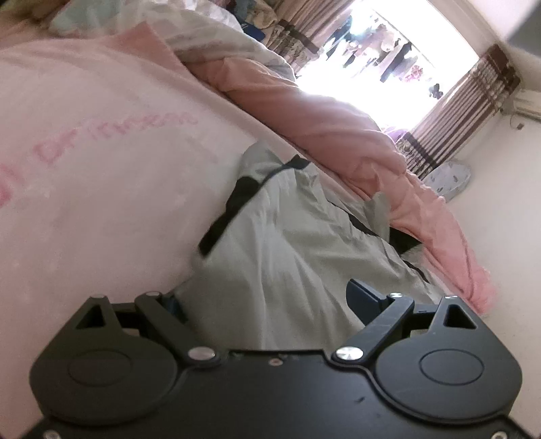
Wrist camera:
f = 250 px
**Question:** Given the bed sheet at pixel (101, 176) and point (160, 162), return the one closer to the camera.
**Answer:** the bed sheet at pixel (101, 176)

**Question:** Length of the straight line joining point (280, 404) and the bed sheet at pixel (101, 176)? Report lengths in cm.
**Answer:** 19.0 centimeters

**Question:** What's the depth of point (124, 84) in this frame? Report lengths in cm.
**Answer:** 24.7 centimeters

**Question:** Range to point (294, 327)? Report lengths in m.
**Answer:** 0.147 meters

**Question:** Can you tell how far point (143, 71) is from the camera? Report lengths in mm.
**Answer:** 299 millimeters

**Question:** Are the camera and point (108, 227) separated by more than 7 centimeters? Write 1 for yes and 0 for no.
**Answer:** 1

